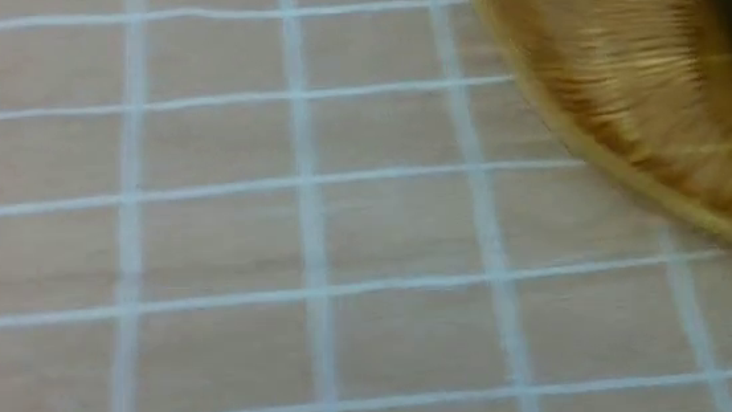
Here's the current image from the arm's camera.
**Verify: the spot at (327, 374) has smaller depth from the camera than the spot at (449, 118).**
yes

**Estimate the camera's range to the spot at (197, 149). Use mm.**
From the viewpoint of this photo, the spot at (197, 149) is 347 millimeters away.

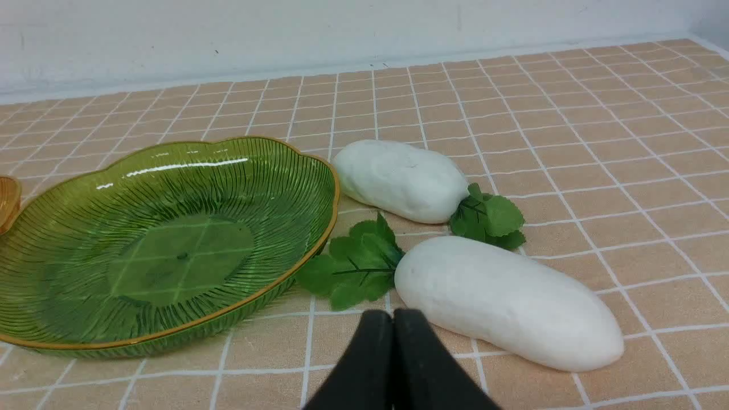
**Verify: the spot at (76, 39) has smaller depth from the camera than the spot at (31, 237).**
no

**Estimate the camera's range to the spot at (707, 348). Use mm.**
From the viewpoint of this photo, the spot at (707, 348) is 288 millimeters away.

